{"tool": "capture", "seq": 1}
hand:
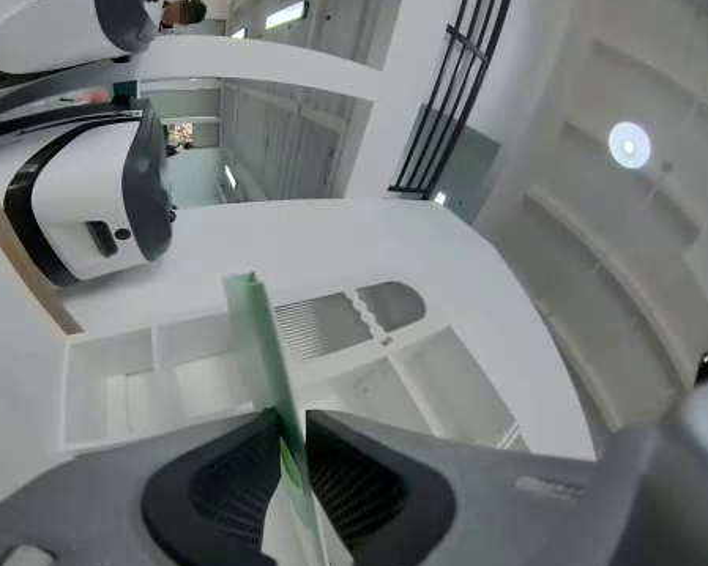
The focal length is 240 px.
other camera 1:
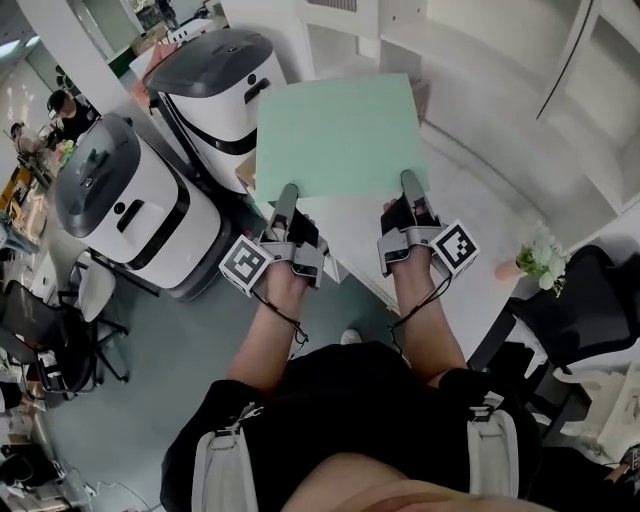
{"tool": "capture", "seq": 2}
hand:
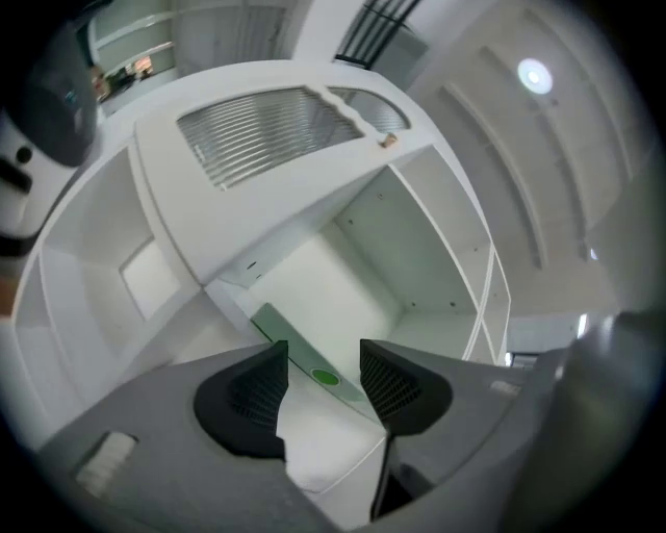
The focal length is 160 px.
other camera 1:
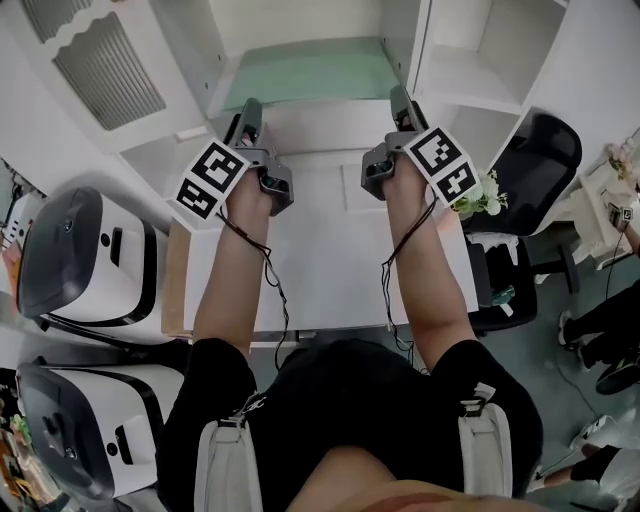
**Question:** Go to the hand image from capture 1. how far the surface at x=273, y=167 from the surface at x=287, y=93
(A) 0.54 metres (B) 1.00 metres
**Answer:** (B)

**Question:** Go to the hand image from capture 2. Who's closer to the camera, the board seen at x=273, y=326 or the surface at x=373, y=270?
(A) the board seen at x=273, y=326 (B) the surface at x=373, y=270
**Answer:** (A)

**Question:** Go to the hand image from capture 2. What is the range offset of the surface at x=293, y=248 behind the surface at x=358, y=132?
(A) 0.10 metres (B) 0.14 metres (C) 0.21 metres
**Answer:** (B)

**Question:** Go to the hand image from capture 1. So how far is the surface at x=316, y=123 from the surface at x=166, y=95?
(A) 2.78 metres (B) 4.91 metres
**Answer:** (B)

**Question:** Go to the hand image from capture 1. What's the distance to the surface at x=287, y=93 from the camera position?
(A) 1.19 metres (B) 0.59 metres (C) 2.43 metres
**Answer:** (C)

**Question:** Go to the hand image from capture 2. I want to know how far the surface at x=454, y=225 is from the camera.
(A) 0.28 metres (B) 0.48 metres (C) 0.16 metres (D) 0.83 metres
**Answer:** (B)

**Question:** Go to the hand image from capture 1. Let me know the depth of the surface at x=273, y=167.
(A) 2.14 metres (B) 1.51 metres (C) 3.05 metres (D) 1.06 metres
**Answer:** (C)

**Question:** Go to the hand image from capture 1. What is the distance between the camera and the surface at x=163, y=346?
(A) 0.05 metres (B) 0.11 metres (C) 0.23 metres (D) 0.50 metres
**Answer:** (D)

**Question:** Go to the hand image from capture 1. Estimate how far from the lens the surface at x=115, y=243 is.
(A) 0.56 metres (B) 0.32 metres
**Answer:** (A)

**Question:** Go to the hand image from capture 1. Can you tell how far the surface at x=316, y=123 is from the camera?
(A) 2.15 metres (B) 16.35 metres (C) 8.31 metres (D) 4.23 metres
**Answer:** (A)

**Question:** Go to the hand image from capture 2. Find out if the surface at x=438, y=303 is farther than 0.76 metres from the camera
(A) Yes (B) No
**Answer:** (B)

